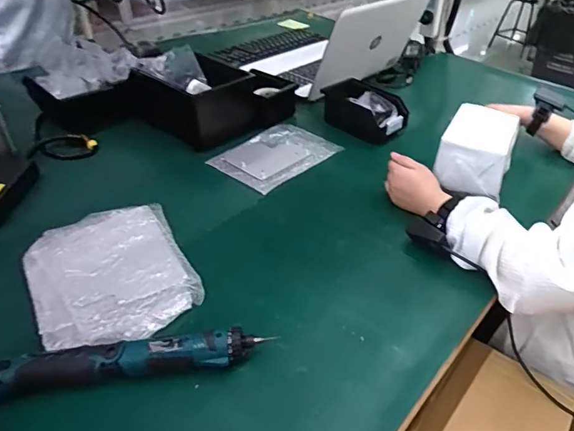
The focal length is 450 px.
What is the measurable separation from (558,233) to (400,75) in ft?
2.48

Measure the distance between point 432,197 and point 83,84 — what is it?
0.70 metres

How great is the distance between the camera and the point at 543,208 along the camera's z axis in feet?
2.57

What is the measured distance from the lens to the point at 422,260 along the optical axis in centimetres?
65.1

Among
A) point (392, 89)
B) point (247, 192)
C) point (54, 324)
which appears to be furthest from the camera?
point (392, 89)

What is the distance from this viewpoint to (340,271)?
0.65 meters

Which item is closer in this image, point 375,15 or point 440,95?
point 375,15

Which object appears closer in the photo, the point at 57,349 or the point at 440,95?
the point at 57,349

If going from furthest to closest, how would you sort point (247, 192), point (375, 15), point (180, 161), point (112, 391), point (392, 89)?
point (392, 89) → point (375, 15) → point (180, 161) → point (247, 192) → point (112, 391)

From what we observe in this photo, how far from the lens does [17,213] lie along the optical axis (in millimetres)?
746

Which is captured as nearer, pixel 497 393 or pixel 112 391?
pixel 112 391

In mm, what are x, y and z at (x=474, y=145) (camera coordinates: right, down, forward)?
(297, -111, 665)

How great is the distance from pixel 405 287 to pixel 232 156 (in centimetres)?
43.3

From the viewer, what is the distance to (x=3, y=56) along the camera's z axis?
114.8 cm

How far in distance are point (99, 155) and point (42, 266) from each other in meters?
0.30

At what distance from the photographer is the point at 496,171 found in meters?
0.66

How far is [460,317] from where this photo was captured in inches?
22.14

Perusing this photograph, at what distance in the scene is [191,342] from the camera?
51.9cm

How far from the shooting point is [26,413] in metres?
0.49

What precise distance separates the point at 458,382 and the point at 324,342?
0.22 m

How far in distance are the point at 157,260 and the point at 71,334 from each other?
0.13 m

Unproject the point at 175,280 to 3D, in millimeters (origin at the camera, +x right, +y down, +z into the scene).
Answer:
(-135, 83, 614)

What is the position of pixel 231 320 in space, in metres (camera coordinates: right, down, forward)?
(-0.062, 0.129, 0.578)
